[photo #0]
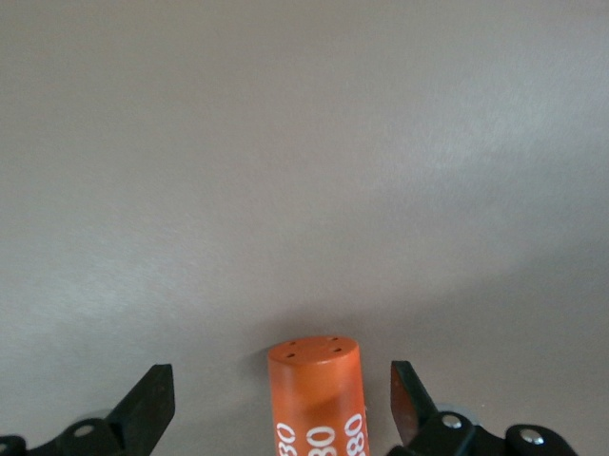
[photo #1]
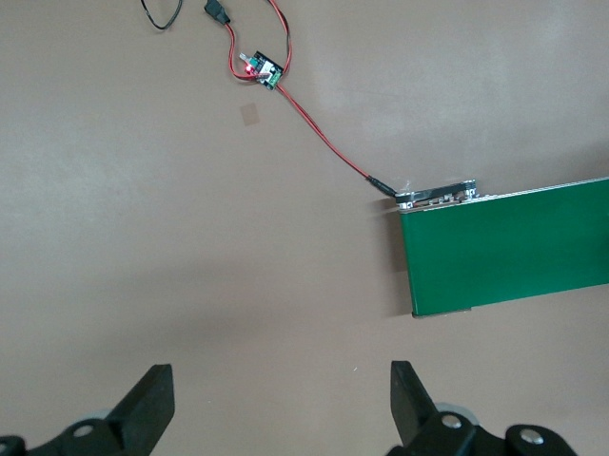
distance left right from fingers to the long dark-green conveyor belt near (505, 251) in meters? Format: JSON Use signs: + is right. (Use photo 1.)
{"right_m": 0.283}
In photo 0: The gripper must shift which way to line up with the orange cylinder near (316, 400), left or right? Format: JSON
{"value": "right"}
